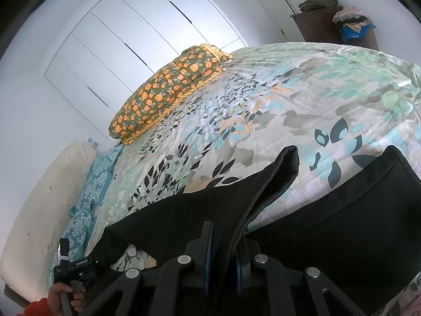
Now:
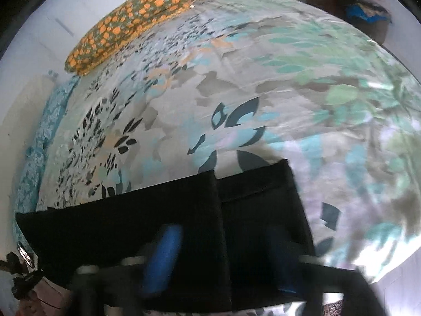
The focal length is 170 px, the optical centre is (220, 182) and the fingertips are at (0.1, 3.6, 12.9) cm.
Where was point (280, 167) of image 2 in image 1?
[391, 151]
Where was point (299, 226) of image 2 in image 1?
[419, 185]
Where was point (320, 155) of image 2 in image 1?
[402, 141]
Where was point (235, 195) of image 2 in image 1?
[371, 183]
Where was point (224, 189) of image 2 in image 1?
[361, 183]
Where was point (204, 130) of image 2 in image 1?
[316, 150]
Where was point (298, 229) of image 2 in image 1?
[420, 187]
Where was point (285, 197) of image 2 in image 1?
[403, 169]
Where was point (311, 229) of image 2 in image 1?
out of view
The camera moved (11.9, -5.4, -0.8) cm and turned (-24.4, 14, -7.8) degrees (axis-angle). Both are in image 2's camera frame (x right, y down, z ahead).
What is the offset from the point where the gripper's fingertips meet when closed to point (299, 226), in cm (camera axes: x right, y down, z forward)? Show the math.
Match in image 1: (419, 185)
Lens distortion: too large to triangulate
Estimated depth: about 13.6 cm
Right of the camera: about 7.0 cm
Down from the camera: about 3.9 cm
Offset = (right, down, depth) - fingertips = (7.0, 3.9, 13.6) - (0.1, 3.6, 12.9) = (6.9, 0.3, 0.7) cm
Would the fingertips close on that exact spot? no
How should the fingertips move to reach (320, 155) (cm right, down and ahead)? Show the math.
Match in image 1: (402, 141)
Lens distortion: large, but it mostly cancels out here
Without the rotation = (402, 141) rotated by (24.4, -14, 7.8) degrees = (358, 93)
Parallax in y = 93 - 155 = -62 px
Pixels from centre = 93 - 182 = -89 px
Depth = (focal length * move down - pixels from centre * move ahead) / parallax = (170 * (-5.4) - (-89) * (-0.8)) / (-62) = (-918 - 71.2) / (-62) = -989.2 / (-62) = 16.0 cm
Right of the camera: about 10.9 cm
Down from the camera: about -2.9 cm
Offset = (right, down, depth) - fingertips = (10.9, -2.9, 16.0) - (0.1, 3.6, 12.9) = (10.8, -6.5, 3.1) cm
Would the fingertips close on that exact spot? no
